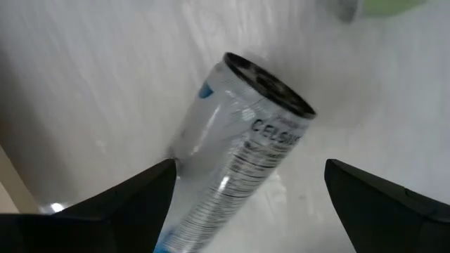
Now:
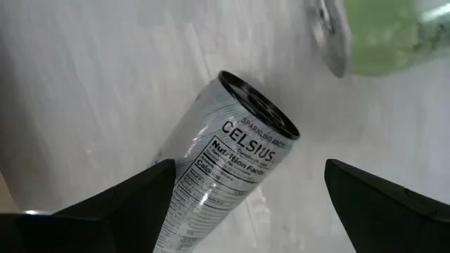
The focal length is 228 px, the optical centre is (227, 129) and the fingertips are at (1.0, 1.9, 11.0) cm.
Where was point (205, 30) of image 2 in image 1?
[202, 10]
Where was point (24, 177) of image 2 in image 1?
[39, 173]
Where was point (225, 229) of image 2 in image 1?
[242, 211]
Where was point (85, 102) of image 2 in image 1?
[88, 95]
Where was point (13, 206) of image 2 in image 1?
[33, 201]
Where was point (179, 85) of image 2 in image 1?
[182, 70]
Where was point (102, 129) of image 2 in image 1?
[109, 121]
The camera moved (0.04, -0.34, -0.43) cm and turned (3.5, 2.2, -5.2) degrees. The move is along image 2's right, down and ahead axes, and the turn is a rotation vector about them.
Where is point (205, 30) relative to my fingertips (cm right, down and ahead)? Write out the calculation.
Match in image 1: (202, 10)
Lens distortion: small
Corrected for the turn = (202, 10) rotated by (-3.5, -2.2, 5.2) degrees = (204, 25)
Disparity in y = 25 - 30 = -5 px, too small to triangulate
Estimated depth ~ 14.5 cm
Right of the camera = (x - centre x) * depth / focal length = (205 - 227) * 14.5 / 228 = -1.4 cm
Down from the camera = (y - centre y) * depth / focal length = (30 - 129) * 14.5 / 228 = -6.3 cm
From the fingertips = (right, down, depth) - fingertips = (-1.4, -6.3, 14.5) - (1.0, 1.9, 11.0) = (-2.4, -8.2, 3.5) cm
Would the fingertips close on that exact spot? no
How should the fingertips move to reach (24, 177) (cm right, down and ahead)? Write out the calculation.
Match in image 1: (39, 173)
Lens distortion: small
Corrected for the turn = (39, 173) rotated by (-3.5, -2.2, 5.2) degrees = (17, 171)
Disparity in x = 17 - 24 = -7 px, too small to triangulate
Estimated depth ~ 20.6 cm
Right of the camera ~ -18.6 cm
Down from the camera ~ 4.4 cm
From the fingertips = (right, down, depth) - fingertips = (-18.6, 4.4, 20.6) - (1.0, 1.9, 11.0) = (-19.6, 2.5, 9.6) cm
Would the fingertips close on that exact spot? no
